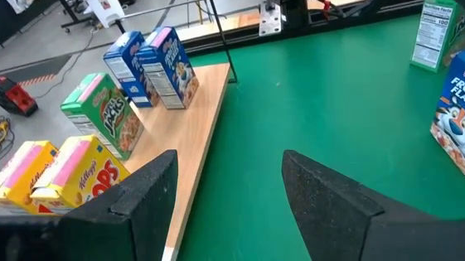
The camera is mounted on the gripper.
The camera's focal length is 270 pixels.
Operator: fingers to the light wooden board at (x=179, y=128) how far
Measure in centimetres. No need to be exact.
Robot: 33 cm
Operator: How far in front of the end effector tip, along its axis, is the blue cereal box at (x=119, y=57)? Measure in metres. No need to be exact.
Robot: 0.34 m
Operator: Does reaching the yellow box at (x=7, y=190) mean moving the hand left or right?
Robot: left
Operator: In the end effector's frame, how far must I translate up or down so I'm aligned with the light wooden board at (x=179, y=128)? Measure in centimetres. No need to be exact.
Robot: down: 12 cm
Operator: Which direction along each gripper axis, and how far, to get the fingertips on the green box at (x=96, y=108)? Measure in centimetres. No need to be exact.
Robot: left: 16 cm, down: 6 cm, forward: 26 cm
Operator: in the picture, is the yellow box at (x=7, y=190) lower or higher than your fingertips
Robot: lower
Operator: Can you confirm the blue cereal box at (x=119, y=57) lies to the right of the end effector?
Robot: no
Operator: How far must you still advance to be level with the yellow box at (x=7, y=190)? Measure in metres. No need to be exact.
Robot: 0.13 m
